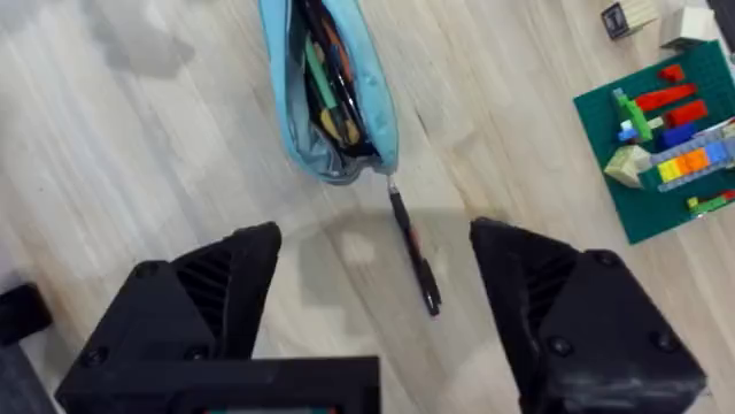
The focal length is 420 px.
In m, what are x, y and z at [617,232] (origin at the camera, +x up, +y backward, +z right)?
(-0.032, -0.424, 0.247)

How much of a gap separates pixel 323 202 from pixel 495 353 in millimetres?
230

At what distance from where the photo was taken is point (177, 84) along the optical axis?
0.406m

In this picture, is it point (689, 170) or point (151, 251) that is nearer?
point (689, 170)

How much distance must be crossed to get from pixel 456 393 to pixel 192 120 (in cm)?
37.6

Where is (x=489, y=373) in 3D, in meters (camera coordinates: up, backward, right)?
(-0.174, -0.423, 0.118)

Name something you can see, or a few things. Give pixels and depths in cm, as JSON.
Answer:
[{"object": "bag", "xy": [327, 93], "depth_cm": 37.3}, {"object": "dark pen", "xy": [414, 255], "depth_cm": 41.4}]

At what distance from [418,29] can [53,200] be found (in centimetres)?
39.2

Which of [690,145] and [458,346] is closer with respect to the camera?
[690,145]

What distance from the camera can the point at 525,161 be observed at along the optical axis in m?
0.419

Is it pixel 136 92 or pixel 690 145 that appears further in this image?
pixel 136 92

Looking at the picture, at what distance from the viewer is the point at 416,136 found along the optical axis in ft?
1.360

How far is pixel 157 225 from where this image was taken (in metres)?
0.409

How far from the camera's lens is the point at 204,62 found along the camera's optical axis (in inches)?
16.00

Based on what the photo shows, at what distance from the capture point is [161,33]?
0.404 m

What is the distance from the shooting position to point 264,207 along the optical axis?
412 mm

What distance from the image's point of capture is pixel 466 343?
422 millimetres

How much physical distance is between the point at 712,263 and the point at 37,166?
2.222 feet
